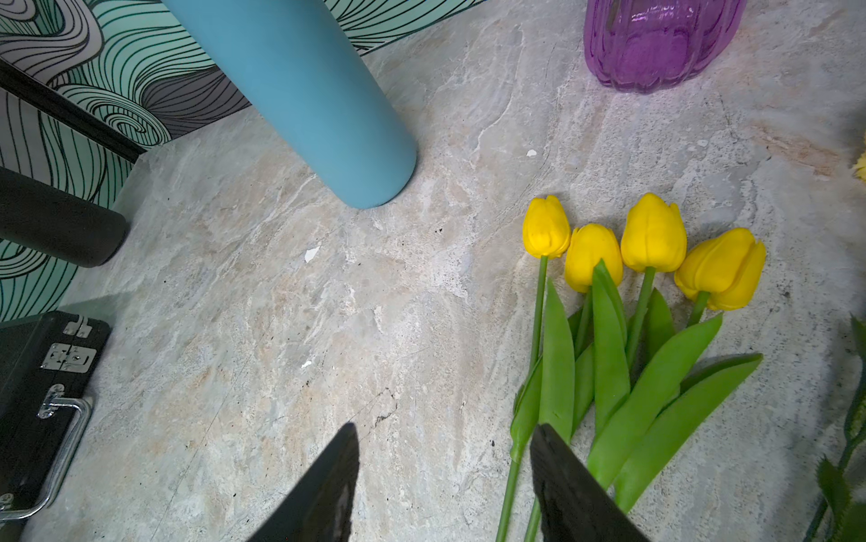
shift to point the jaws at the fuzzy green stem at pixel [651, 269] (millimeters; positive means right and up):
130, 2
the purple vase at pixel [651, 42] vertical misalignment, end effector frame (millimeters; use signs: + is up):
128
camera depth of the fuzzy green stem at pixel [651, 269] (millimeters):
190
